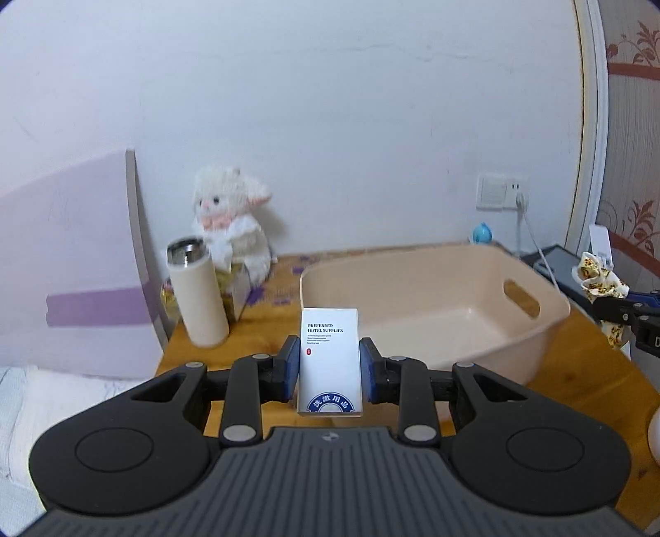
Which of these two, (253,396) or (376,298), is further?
(376,298)

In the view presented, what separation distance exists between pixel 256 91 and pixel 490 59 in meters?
0.533

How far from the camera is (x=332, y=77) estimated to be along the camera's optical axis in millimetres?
525

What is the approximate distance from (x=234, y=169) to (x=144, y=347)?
454 mm

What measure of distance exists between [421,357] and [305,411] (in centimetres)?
29.6

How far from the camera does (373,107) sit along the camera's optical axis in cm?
56.2

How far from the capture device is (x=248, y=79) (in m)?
0.506

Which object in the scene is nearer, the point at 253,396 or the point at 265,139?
the point at 253,396

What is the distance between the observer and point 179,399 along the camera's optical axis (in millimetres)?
70

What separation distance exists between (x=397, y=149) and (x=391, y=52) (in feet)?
0.709

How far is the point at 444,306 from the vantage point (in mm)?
456

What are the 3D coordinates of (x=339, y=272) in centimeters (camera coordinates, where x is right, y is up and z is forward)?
(1.1, -0.5, 39.4)

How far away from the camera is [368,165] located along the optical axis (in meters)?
0.619

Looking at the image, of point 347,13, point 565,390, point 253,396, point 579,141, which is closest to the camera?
point 253,396

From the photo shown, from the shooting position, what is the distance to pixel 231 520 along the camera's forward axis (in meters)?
0.035

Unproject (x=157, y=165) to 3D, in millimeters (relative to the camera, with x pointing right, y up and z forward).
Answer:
(-370, 220, 555)

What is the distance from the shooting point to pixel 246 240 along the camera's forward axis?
0.529 metres

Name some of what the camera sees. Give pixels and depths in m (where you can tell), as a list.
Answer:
- scrunchie [598, 281]
- white plush toy [231, 223]: 0.521 m
- purple panel [70, 277]: 0.534 m
- beige plastic tub [429, 306]: 0.450 m
- cream tumbler [197, 298]: 0.381 m
